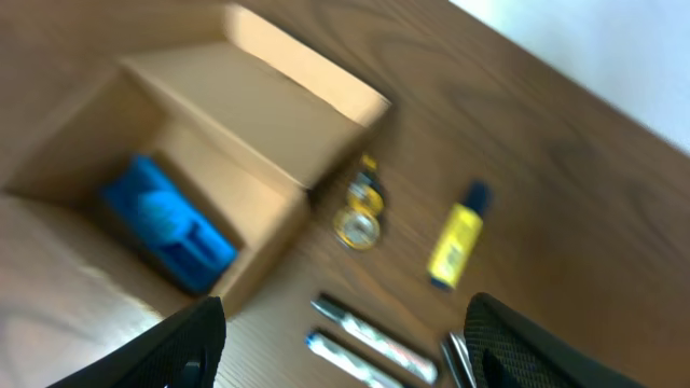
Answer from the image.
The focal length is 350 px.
Tell me the distance from the viewpoint to pixel column 506, row 88. Measure in m. Reply in plain English. -> Pixel column 506, row 88 lies at roughly 0.409 m from the camera.
Which is closer: pixel column 352, row 344, pixel column 38, row 140? Reply in plain English. -> Between pixel column 352, row 344 and pixel column 38, row 140, the one more in the foreground is pixel column 38, row 140.
quick check: pixel column 58, row 28 or pixel column 440, row 257 closer to cam? Reply in plain English. -> From the camera's viewpoint, the closer of pixel column 58, row 28 and pixel column 440, row 257 is pixel column 440, row 257.
how far away is pixel column 419, row 149 from the camera in this shot
Measure in m. Reply in plain English. -> In this image, the depth of pixel column 419, row 149 is roughly 0.387 m.
Depth of pixel column 245, row 58 from the viewer? Measure in m. Reply in plain English. -> Pixel column 245, row 58 sits 0.378 m from the camera.
how far pixel column 352, row 344 from pixel column 440, row 257
Measure in m. Reply in plain English. -> From pixel column 352, row 344 to pixel column 440, row 257 it is 0.121 m.
